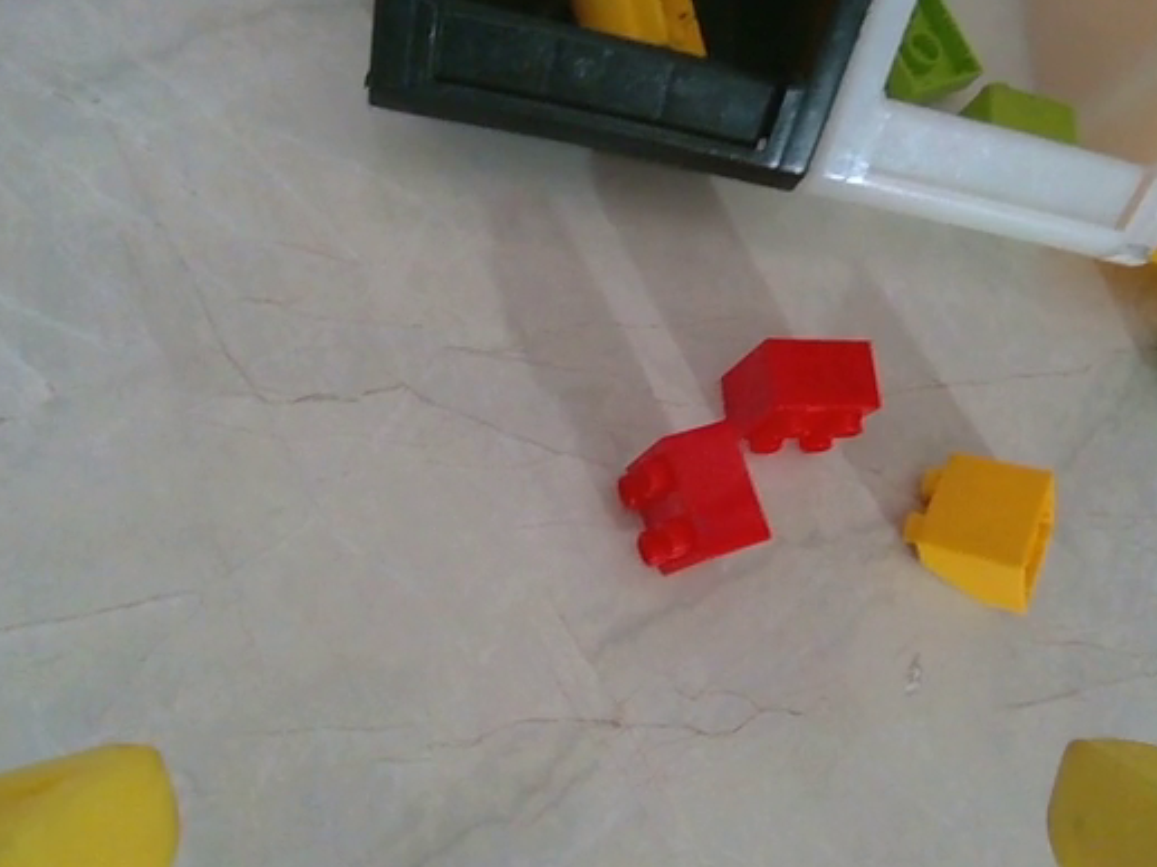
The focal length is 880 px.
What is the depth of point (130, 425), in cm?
21.0
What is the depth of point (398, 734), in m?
0.209
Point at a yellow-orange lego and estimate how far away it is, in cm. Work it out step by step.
Position in the image: (986, 526)
Edges: (960, 589), (998, 461)
Size in pixels = sqrt((998 - 960)^2 + (589 - 461)^2) = 134 px
True size: about 3.9 cm
Distance = focal length * true size / size in pixels = 880 * 3.9 / 134 = 25.6 cm
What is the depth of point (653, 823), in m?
0.220
